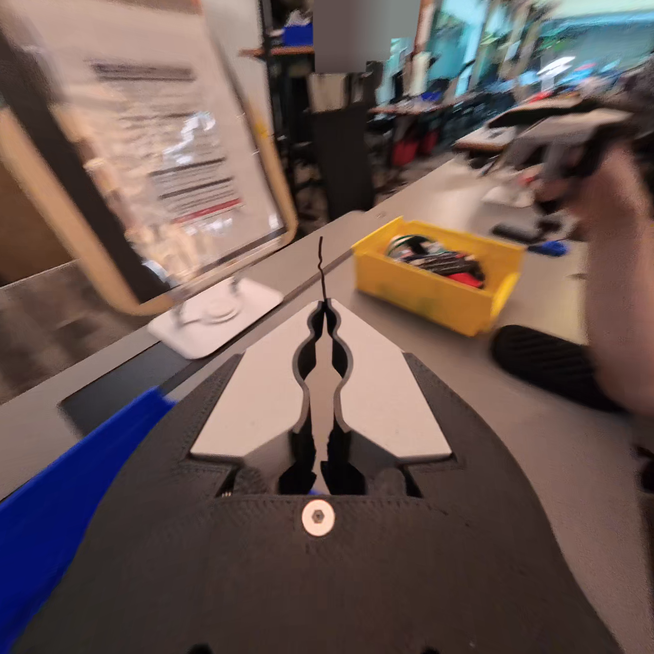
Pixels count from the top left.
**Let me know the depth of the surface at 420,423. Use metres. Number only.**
0.072

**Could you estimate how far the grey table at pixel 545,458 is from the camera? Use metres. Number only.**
0.349

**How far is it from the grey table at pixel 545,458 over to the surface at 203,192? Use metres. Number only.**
0.582

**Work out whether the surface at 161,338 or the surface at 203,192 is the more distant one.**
surface at 161,338

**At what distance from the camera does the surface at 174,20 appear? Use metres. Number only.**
0.348

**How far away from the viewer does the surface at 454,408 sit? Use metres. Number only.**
0.076

